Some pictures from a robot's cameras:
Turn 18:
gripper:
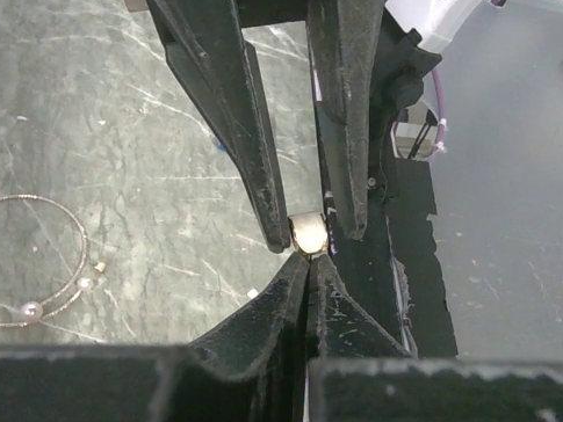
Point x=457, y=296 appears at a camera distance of 19.0 inches.
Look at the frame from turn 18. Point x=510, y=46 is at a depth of 26.6 inches.
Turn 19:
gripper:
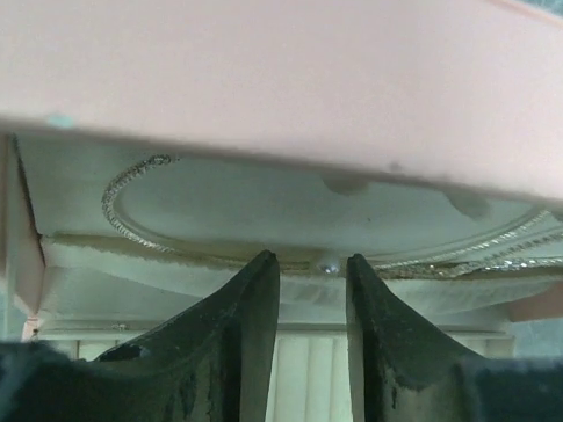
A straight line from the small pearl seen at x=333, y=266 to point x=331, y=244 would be 0.7 inches long.
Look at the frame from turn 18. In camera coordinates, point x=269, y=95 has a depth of 21.5 inches.
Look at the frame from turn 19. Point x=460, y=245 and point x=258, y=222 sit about 3.0 inches from each other.
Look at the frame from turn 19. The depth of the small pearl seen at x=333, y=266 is 7.0 inches.
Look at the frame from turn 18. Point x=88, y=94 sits 19.7 inches from the camera.
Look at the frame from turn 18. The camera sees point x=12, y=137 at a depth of 18.3 inches.
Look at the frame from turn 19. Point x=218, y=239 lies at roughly 6.0 inches from the camera.
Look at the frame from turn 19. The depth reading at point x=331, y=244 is 6.4 inches.
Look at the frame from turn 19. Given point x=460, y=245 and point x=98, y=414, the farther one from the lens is point x=460, y=245.
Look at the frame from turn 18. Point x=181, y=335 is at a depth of 16.6 inches.
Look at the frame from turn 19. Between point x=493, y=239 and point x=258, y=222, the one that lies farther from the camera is point x=493, y=239.
